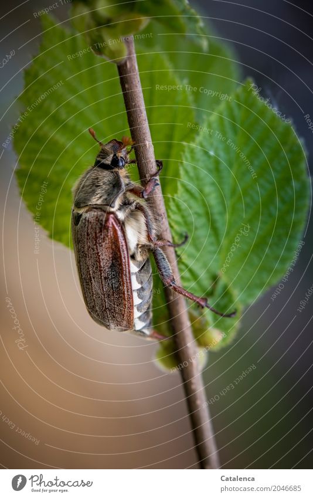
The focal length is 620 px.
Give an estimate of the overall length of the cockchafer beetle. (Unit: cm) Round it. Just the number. 3
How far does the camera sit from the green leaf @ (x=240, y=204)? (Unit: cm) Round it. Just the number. 8
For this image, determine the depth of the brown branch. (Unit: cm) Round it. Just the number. 8
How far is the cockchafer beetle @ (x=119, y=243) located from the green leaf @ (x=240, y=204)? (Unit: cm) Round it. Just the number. 2
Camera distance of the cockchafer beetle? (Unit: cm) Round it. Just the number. 9
